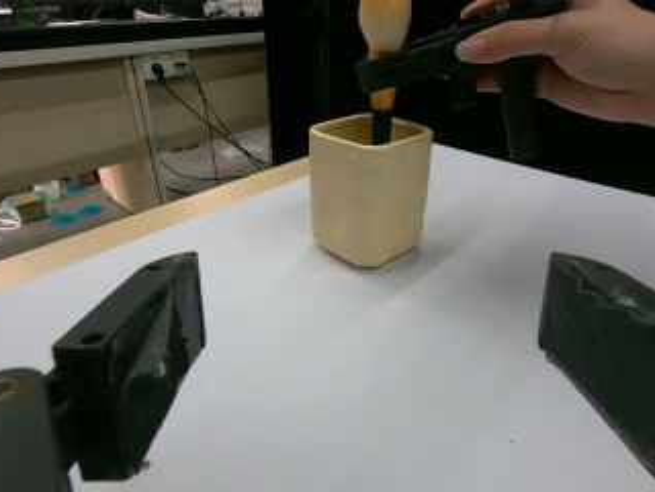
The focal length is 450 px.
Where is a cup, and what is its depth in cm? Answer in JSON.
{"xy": [369, 179], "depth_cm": 33.7}
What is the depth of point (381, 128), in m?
0.355
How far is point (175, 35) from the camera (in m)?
1.265
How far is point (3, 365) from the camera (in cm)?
28.1
